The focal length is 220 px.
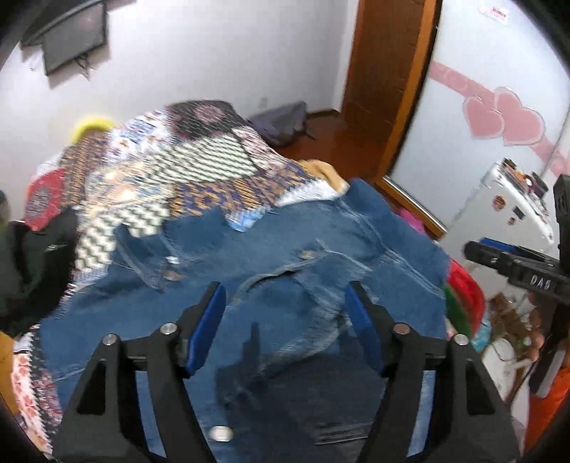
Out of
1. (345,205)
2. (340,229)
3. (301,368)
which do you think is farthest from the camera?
(345,205)

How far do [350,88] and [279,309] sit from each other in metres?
2.10

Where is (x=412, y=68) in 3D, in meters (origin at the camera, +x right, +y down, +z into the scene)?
(0.606, -0.763, 0.688)

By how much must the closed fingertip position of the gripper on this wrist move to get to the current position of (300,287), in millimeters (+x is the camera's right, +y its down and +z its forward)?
(16, 24, 84)

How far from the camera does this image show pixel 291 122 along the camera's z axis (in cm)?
141.1

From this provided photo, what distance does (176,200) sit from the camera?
35.5cm

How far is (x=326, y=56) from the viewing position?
1.44m

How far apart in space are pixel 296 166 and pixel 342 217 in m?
0.19

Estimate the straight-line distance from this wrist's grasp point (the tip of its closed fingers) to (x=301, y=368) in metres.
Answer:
0.09

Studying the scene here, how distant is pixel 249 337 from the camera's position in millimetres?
194

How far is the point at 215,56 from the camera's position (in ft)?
3.30

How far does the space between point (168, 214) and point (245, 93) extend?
1413 millimetres

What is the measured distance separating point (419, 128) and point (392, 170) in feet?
1.07

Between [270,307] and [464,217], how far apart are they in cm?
82.7

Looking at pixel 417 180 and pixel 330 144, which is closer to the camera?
pixel 417 180

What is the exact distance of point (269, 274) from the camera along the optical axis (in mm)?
244

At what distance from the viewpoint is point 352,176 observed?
137.4 cm

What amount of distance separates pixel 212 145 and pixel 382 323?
22.81 inches

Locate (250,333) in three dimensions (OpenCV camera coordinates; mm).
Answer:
(-33, 102, 198)

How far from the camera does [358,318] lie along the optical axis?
94 mm

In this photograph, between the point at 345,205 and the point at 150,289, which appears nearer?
the point at 150,289

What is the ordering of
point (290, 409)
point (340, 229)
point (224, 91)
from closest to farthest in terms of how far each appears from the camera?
point (290, 409), point (340, 229), point (224, 91)

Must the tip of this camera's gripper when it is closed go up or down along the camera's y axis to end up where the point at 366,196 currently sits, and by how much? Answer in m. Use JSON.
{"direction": "up", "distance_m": 0.082}

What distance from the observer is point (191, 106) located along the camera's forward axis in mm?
592

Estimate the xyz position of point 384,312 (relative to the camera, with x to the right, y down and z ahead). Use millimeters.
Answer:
(44, 37, 85)

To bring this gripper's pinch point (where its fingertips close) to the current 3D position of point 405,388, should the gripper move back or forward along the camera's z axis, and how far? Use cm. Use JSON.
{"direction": "back", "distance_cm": 8.6}

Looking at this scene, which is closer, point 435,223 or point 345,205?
point 345,205
